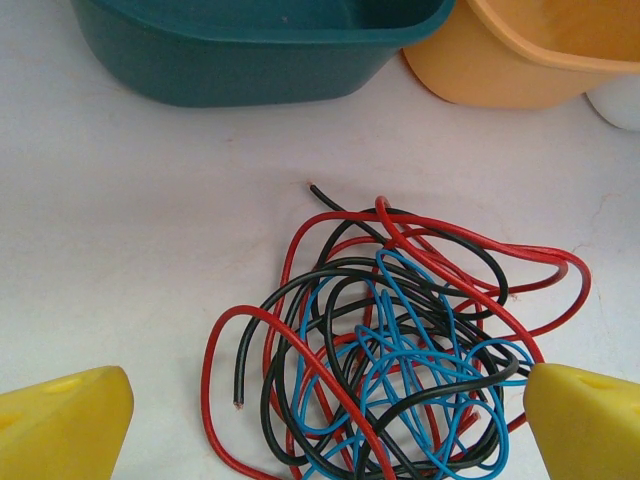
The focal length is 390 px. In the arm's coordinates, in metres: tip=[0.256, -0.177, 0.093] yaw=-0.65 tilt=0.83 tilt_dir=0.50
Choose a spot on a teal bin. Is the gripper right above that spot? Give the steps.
Teal bin: pixel (250, 60)
Spot straight below the gripper: (259, 375)
Offset right in the image ≈ -0.017 m
Offset up in the image ≈ 0.109 m
Image right, in the arm's axes = (cos(yaw), sin(yaw)) = (cos(-0.65), sin(-0.65)) = (0.796, -0.605)
Image up, in the arm's axes = (-sin(yaw), cos(yaw)) = (0.605, 0.796)
Move = offset right × image right + offset up × image up = -0.017 × (0.796, -0.605) + 0.109 × (0.605, 0.796) = (0.052, 0.097) m
Target = tip + move = (0.256, -0.177) + (0.052, 0.097) = (0.308, -0.080) m
Length of the move = √(0.052² + 0.097²) = 0.110 m
Lined up (within 0.02 m)? 0.110 ≥ 0.02, so no
